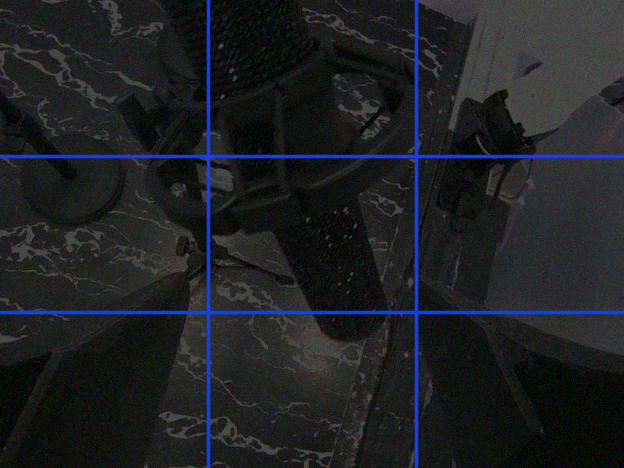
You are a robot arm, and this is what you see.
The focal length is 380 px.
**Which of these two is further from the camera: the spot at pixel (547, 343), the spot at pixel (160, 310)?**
The spot at pixel (160, 310)

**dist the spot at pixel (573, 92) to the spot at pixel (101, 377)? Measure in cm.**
47.4 centimeters

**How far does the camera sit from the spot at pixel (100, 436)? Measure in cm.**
8.6 centimeters

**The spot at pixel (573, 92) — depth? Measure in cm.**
38.5 centimeters

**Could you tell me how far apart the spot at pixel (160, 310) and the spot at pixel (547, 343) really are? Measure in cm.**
10.6 centimeters

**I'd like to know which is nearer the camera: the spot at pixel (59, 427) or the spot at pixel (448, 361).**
The spot at pixel (59, 427)

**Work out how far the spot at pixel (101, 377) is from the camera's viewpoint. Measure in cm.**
8.6 centimeters

